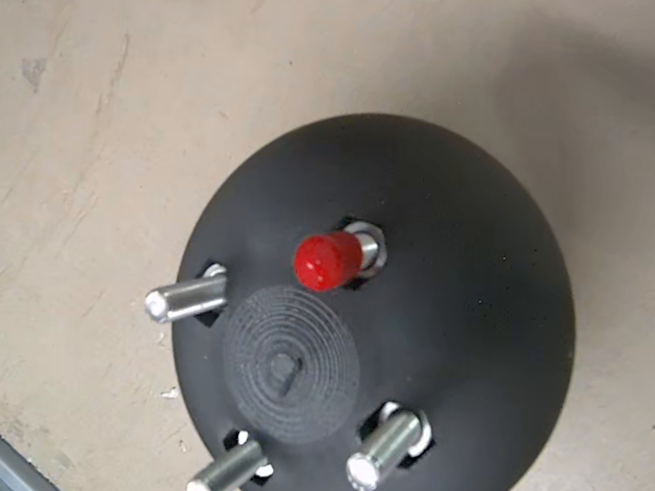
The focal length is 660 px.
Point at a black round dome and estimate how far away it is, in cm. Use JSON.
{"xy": [448, 336], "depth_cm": 14.7}
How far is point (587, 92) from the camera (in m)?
0.233
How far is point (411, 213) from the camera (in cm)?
15.2
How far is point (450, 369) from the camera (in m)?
0.147
